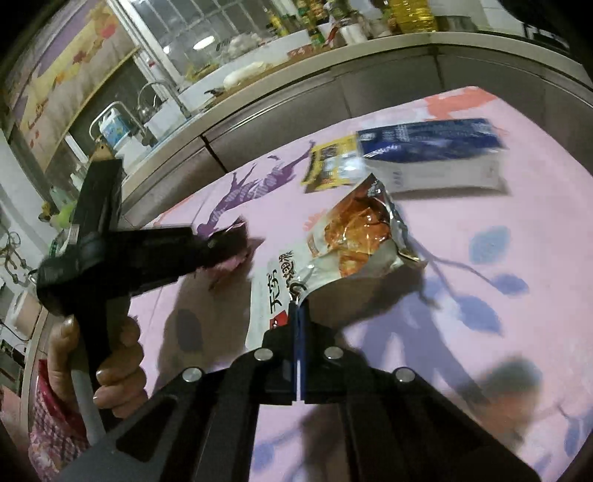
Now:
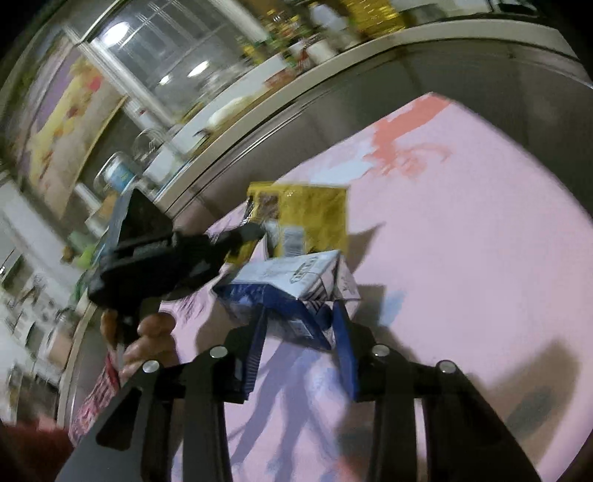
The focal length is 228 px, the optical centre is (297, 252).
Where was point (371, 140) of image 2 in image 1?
[426, 109]
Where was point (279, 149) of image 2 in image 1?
[306, 112]
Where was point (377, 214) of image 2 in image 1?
hidden
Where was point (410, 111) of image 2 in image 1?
[460, 95]
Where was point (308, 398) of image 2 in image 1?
[440, 331]
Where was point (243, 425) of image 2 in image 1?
hidden
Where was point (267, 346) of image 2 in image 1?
hidden
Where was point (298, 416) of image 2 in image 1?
[429, 358]
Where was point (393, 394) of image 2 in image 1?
on the gripper
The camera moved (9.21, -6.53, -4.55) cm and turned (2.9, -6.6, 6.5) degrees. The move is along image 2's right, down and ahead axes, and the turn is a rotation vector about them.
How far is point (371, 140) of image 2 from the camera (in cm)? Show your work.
Same point in image 1: (426, 109)
Lens distortion: too large to triangulate
Estimated depth: about 28.8 cm
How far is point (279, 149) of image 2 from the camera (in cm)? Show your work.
Same point in image 1: (306, 112)
Lens distortion: too large to triangulate
Estimated depth: about 58.2 cm
